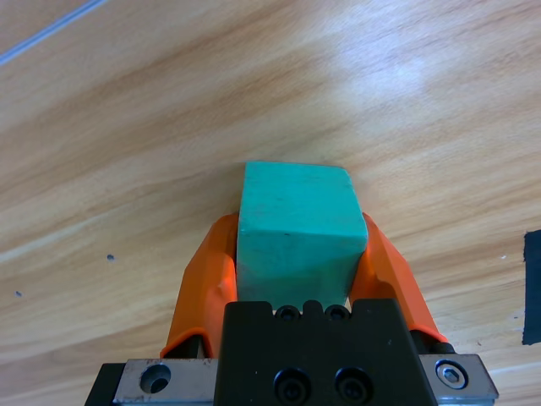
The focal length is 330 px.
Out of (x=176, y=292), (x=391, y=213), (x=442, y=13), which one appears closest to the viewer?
(x=442, y=13)

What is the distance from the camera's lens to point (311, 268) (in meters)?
0.117

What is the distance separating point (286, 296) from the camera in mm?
126

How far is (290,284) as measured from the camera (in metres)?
0.122

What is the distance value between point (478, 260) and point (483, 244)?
0.035 feet

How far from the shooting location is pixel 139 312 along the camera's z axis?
0.193m

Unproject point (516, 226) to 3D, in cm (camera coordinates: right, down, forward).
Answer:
(11.3, 0.9, 15.1)

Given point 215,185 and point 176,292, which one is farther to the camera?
point 176,292

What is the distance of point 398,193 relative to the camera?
14.1 cm

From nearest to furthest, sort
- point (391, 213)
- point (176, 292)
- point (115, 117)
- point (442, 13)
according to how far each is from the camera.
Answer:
point (442, 13) < point (115, 117) < point (391, 213) < point (176, 292)

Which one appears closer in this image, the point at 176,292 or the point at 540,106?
the point at 540,106

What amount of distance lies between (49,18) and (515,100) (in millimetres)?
157

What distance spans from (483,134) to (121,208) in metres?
0.151

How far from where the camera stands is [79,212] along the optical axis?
0.149 m

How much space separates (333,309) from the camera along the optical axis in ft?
0.277

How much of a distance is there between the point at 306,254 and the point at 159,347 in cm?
15.3

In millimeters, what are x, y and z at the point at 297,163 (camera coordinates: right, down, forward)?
(11, -17, 133)

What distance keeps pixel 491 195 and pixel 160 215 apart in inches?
5.68

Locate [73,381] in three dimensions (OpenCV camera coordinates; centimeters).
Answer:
(-14.5, 13.0, 24.4)

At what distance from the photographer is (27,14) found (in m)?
0.102

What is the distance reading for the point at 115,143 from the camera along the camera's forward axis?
0.128m

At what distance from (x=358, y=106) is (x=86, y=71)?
0.095 meters
